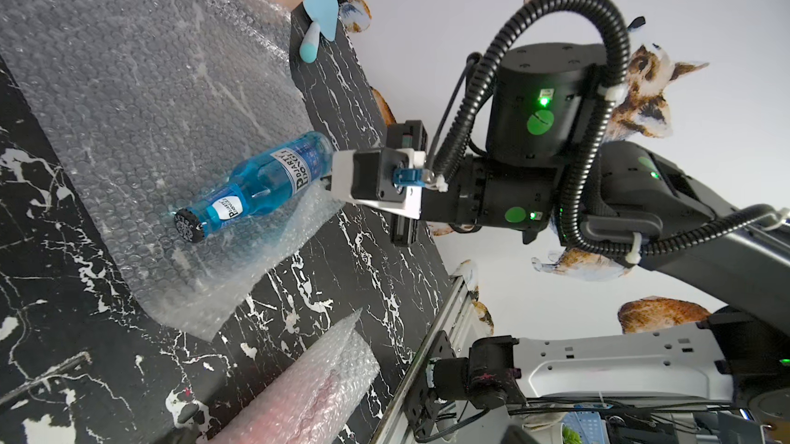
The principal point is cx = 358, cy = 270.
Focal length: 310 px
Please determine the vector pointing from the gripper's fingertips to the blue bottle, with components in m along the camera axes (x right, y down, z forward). -0.070, -0.132, 0.197
